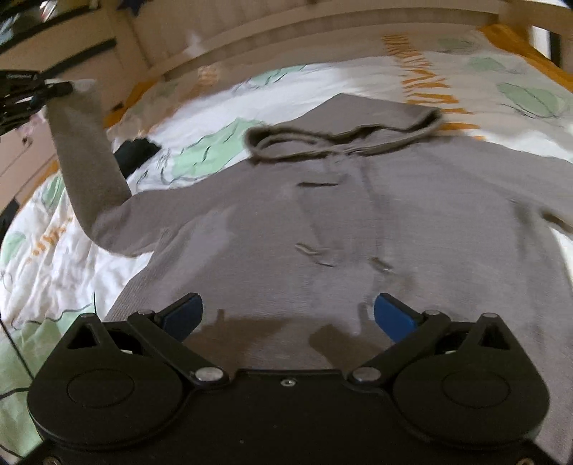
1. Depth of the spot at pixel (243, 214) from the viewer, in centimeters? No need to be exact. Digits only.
28
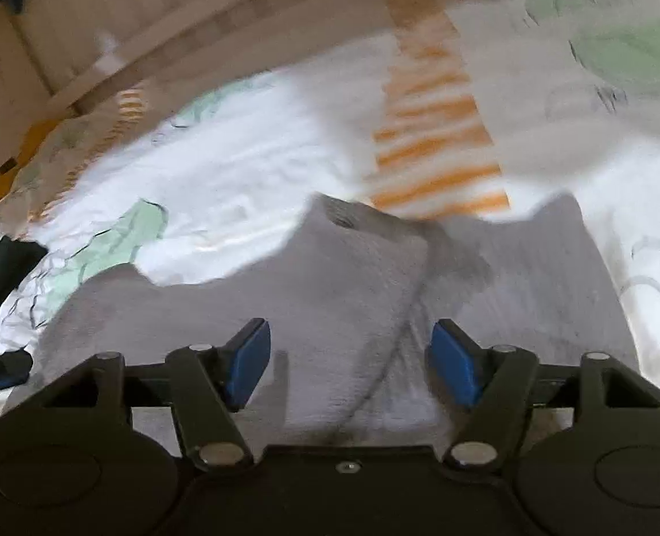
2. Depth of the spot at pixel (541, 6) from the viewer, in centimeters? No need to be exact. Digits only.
46
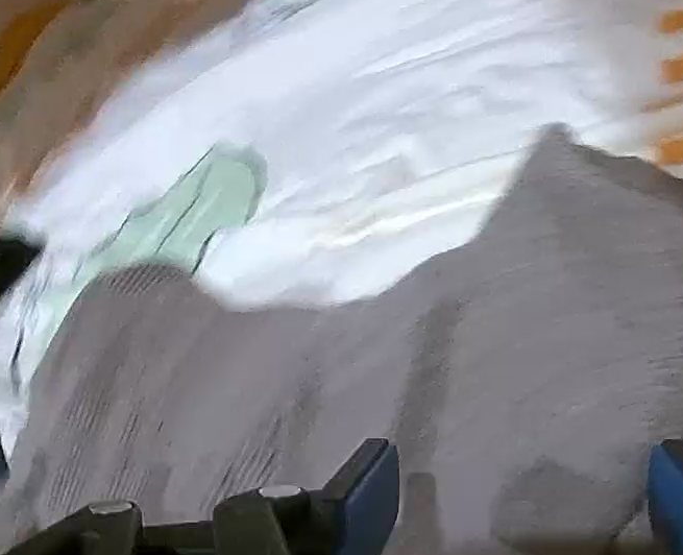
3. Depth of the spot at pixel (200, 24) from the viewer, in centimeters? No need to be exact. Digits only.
98
